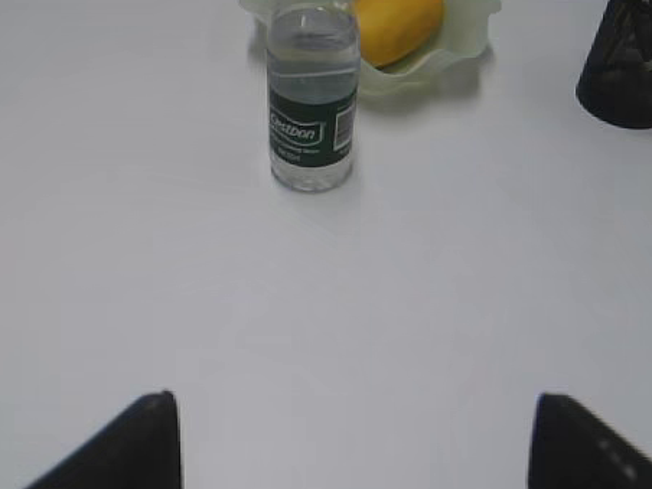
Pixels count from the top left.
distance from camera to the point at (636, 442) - 38.3 cm
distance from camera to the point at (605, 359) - 41.8 cm
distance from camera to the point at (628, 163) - 53.8 cm
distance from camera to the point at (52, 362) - 39.9 cm
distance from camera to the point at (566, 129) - 56.2 cm
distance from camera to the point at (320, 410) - 38.7 cm
